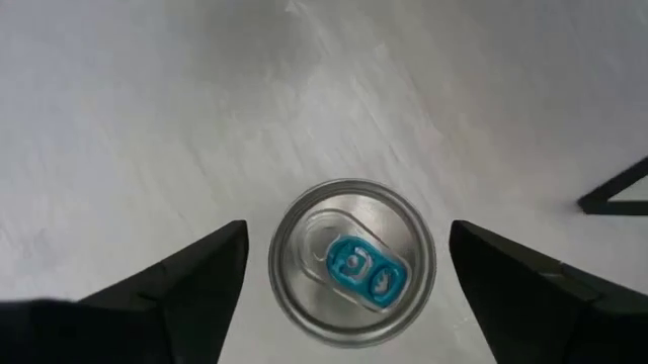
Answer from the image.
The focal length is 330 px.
| fingertips → the can | 13 centimetres |
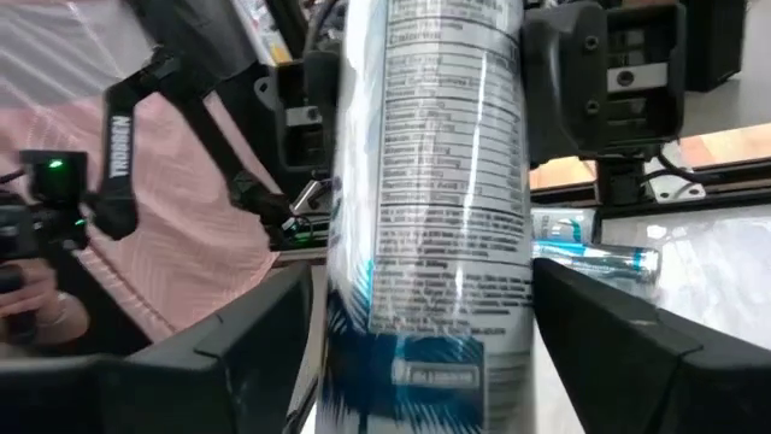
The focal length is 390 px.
| fingertips → the can at 427,359 | 3 centimetres |
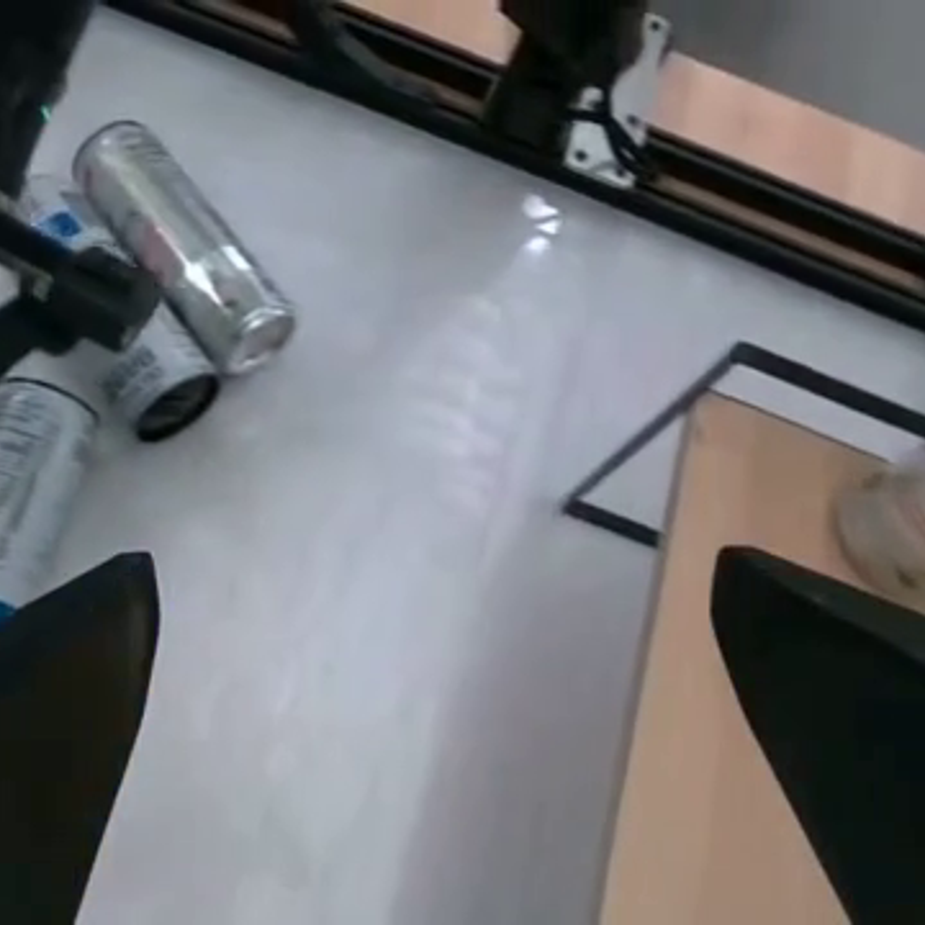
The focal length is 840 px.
| fingertips → the soda can at 168,227 | 40 centimetres |
